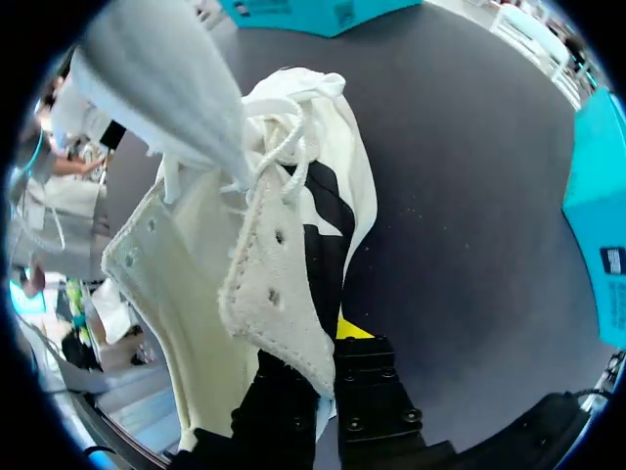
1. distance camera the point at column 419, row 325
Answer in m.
0.167 meters
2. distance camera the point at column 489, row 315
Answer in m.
0.149 meters
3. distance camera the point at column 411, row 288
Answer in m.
0.172 meters
